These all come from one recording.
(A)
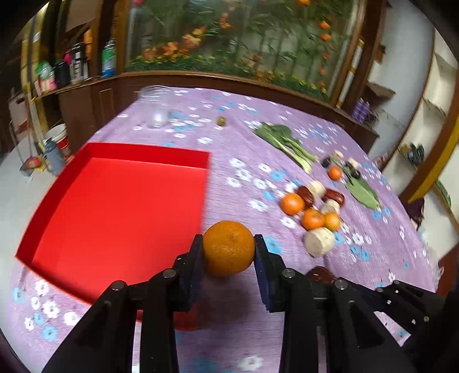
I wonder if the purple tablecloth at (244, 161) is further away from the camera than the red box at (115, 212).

yes

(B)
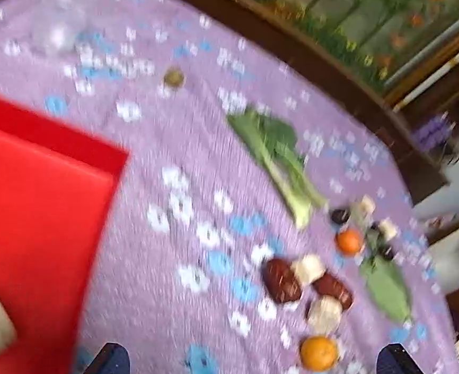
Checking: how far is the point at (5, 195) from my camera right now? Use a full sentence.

The point at (5, 195) lies at roughly 19.0 centimetres from the camera.

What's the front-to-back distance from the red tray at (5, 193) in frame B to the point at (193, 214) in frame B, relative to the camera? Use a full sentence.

Compared with the red tray at (5, 193) in frame B, the point at (193, 214) in frame B is farther from the lens by 8.9 centimetres.

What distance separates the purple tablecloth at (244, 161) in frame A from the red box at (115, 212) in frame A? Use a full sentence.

From the purple tablecloth at (244, 161) in frame A to the red box at (115, 212) in frame A it is 23.4 centimetres.

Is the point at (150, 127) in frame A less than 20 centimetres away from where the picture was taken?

no

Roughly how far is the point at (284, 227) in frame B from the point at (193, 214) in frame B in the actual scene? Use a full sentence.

The vector from the point at (284, 227) in frame B to the point at (193, 214) in frame B has a length of 10.7 centimetres.

